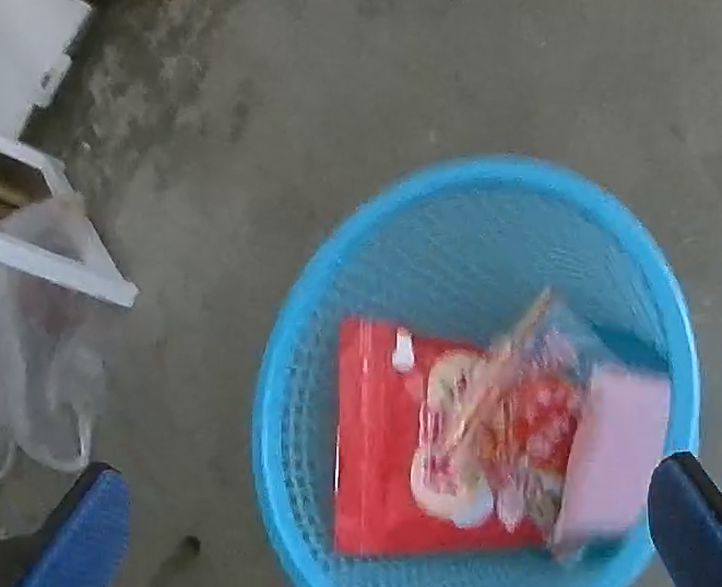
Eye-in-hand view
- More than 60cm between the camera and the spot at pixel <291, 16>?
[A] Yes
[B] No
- A
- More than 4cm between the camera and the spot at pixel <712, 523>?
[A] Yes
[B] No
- A
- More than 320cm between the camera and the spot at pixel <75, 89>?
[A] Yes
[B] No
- B
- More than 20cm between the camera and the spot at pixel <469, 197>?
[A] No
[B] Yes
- B
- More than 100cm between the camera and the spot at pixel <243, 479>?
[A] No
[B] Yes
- A
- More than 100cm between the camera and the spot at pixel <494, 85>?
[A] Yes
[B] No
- B
